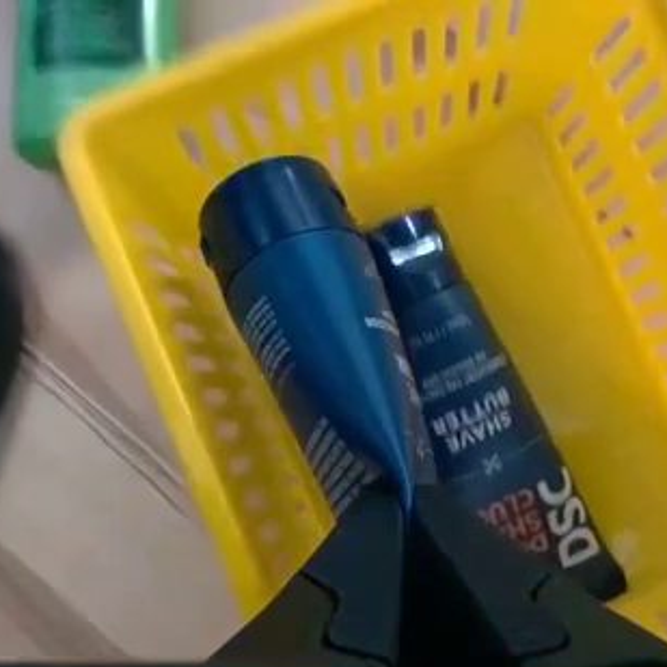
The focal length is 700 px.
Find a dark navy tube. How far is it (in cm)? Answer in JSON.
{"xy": [283, 247], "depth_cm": 11.5}
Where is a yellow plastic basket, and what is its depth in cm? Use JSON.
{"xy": [534, 115], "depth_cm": 17.0}
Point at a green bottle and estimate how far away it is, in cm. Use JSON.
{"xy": [93, 42], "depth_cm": 15.6}
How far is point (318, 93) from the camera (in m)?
0.137
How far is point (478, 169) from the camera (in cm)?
17.6
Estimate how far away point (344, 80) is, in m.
0.136
